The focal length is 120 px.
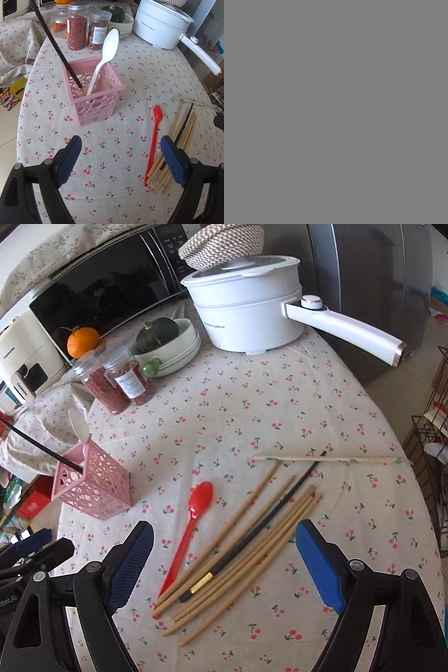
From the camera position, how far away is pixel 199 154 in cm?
23.4

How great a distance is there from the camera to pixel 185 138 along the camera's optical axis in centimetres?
24.6

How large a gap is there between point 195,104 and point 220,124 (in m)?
0.230

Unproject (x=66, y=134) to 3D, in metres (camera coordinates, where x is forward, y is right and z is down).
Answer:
(0.214, -0.088, 0.043)

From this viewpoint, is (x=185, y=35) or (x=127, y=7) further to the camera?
(x=127, y=7)

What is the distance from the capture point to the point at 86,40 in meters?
0.306

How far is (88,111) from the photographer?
0.186m

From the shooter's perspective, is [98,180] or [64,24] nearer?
[98,180]

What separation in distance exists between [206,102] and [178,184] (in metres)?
0.309

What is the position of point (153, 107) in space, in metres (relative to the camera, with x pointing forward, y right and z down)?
(0.275, 0.101, -0.011)

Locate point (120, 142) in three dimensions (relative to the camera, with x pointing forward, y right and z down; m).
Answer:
(0.225, 0.016, 0.060)

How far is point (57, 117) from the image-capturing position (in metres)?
0.224

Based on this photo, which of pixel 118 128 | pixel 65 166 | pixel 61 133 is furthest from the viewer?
pixel 118 128

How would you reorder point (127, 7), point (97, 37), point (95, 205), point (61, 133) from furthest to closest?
1. point (127, 7)
2. point (97, 37)
3. point (61, 133)
4. point (95, 205)

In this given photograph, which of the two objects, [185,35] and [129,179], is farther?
[185,35]

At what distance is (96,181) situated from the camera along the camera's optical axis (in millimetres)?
185

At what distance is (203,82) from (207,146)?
1.004 m

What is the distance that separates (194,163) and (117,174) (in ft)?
0.528

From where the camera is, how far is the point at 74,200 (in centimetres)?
15.9

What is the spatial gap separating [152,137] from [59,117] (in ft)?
0.655

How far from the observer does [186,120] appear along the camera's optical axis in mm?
273

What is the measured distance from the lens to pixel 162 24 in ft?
0.974

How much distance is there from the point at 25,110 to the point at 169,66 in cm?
45.5
